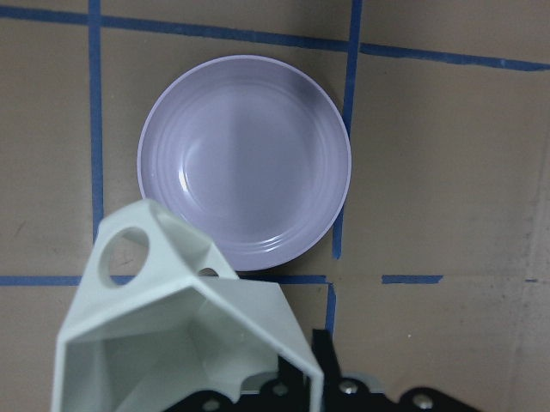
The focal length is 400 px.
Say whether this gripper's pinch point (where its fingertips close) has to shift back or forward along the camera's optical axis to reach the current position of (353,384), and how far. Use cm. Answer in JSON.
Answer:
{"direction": "back", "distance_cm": 4.7}

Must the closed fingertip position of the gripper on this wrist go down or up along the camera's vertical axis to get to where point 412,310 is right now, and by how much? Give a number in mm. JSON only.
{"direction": "down", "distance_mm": 60}

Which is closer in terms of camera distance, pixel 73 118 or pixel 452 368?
pixel 73 118

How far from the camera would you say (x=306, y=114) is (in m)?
0.38

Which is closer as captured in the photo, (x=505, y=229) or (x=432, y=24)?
(x=432, y=24)

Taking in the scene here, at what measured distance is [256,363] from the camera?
165 millimetres

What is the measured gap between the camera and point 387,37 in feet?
1.28

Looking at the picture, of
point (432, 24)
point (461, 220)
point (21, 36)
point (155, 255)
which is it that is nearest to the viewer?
point (155, 255)

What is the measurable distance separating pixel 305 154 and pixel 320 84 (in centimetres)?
7.0

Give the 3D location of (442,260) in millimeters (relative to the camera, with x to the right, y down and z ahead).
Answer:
(182, 62, 442)

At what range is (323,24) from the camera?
1.240 ft

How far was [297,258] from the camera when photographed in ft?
1.37

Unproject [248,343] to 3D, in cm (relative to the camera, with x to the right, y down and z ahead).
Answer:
(-1.3, 5.8, 16.6)

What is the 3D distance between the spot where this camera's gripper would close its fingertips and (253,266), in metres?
0.24

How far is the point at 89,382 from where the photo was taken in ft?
0.42

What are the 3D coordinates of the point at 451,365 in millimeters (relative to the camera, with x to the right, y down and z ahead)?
(204, 189, 467)

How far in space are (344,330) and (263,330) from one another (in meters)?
0.34

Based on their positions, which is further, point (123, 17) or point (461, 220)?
point (461, 220)

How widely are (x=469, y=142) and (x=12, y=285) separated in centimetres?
48.2

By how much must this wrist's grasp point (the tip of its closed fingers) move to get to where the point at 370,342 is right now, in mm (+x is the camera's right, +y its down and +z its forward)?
(92, 96, 287)

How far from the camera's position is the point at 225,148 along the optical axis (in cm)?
38.2

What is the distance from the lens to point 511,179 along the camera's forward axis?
0.44 metres

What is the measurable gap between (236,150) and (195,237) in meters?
0.19

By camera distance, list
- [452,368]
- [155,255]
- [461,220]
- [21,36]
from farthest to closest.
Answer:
[452,368] > [461,220] > [21,36] > [155,255]

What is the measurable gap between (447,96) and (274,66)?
184mm

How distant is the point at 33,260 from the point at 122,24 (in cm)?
23.7

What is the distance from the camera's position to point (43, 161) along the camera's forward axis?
36.6cm
